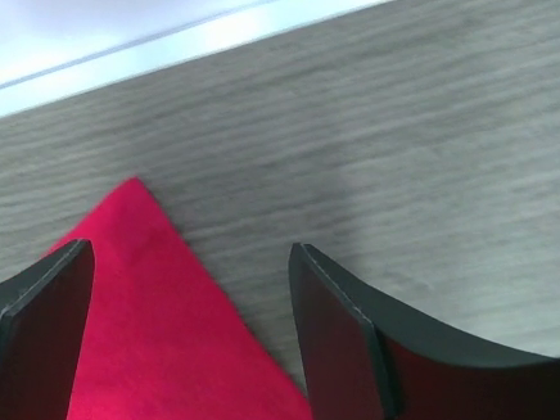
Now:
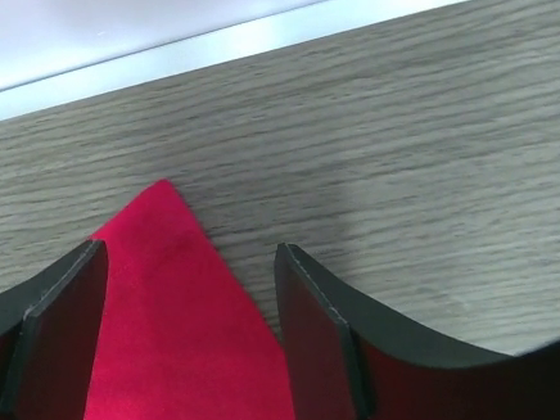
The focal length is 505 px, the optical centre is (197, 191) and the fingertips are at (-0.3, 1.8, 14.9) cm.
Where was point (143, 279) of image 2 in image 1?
[116, 276]
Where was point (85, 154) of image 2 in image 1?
[56, 156]
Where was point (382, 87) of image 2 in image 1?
[341, 80]
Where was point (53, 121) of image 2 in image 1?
[24, 125]
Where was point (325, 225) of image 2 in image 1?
[293, 216]
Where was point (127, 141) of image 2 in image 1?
[97, 142]
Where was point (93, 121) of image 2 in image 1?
[63, 123]
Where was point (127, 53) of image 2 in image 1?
[97, 55]
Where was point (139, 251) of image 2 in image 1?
[111, 248]
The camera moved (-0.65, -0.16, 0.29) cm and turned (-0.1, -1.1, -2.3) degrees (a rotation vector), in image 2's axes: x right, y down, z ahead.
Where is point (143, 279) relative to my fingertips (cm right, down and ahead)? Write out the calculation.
Same point in image 1: (116, 276)
Lens distortion: small
Without the rotation = (116, 276) rotated by (0.1, 1.1, 2.3) degrees = (123, 272)
Parallax in x = 123 - 143 = -20 px
Pixels from centre = 123 - 197 = -74 px
Depth = (focal length * move right - pixels from centre * move ahead) / parallax = (505 * (-0.65) - (-74) * 0.29) / (-20) = (-328.25 - (-21.46)) / (-20) = -306.79 / (-20) = 15.3 cm
Right of the camera = (x - centre x) * depth / focal length = (143 - 197) * 15.3 / 505 = -1.6 cm
Down from the camera = (y - centre y) * depth / focal length = (279 - 191) * 15.3 / 505 = 2.7 cm
From the fingertips = (right, down, depth) - fingertips = (-1.6, 2.7, 15.3) - (-0.3, 1.8, 14.9) = (-1.3, 0.9, 0.4) cm
Between the fingers? yes
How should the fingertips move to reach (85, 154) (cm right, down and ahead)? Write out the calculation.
Same point in image 1: (56, 156)
Lens distortion: small
Without the rotation = (56, 156) rotated by (0.1, 1.1, 2.3) degrees = (68, 150)
Parallax in x = 68 - 85 = -17 px
Pixels from centre = 68 - 197 = -129 px
Depth = (focal length * move right - pixels from centre * move ahead) / parallax = (505 * (-0.65) - (-129) * 0.29) / (-17) = (-328.25 - (-37.41)) / (-17) = -290.84 / (-17) = 17.1 cm
Right of the camera = (x - centre x) * depth / focal length = (85 - 197) * 17.1 / 505 = -3.8 cm
Down from the camera = (y - centre y) * depth / focal length = (154 - 191) * 17.1 / 505 = -1.3 cm
From the fingertips = (right, down, depth) - fingertips = (-3.8, -1.3, 17.1) - (-0.3, 1.8, 14.9) = (-3.5, -3.1, 2.2) cm
Between the fingers? no
